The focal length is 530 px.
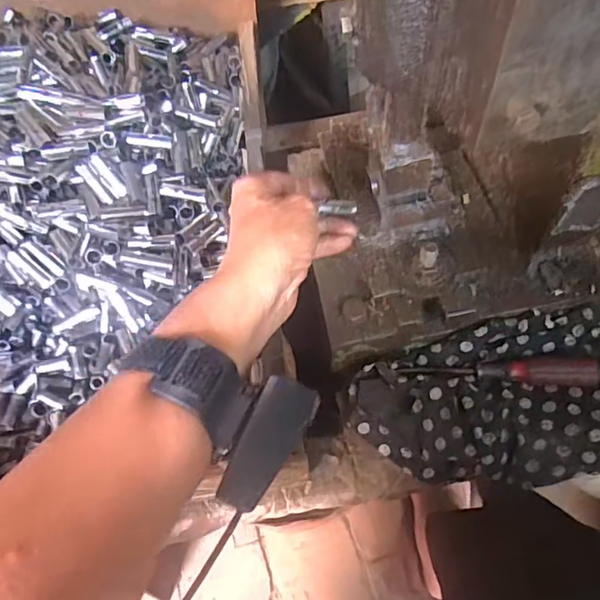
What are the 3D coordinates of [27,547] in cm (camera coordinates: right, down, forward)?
(-10.1, 9.2, 19.8)

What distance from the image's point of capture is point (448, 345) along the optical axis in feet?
1.378

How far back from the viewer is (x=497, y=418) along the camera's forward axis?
15.24 inches

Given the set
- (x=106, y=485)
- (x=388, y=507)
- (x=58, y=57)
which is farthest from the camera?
(x=388, y=507)

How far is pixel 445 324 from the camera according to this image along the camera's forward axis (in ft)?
1.348

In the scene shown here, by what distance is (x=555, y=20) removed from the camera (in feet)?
0.677

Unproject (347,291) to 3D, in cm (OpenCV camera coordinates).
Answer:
(3.8, -0.7, 42.9)

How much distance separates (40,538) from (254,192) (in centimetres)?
21.6

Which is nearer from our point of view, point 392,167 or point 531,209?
point 392,167

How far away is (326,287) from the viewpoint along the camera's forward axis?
0.432 metres

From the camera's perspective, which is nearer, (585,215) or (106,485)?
(106,485)

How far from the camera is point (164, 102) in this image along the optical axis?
0.477 metres

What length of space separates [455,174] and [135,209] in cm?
27.4

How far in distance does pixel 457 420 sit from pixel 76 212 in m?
0.339

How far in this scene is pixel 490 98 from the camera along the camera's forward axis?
23.4 cm

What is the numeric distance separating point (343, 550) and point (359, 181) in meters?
0.502

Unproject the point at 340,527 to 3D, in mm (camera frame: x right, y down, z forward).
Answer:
(54, 305, 717)

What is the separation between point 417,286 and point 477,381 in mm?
86

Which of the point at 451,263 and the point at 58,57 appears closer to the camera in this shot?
the point at 451,263

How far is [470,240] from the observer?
42.3 centimetres

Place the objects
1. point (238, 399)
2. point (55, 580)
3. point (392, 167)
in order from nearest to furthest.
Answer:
point (55, 580), point (238, 399), point (392, 167)

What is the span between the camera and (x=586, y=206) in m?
0.366

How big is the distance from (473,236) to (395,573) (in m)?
0.476
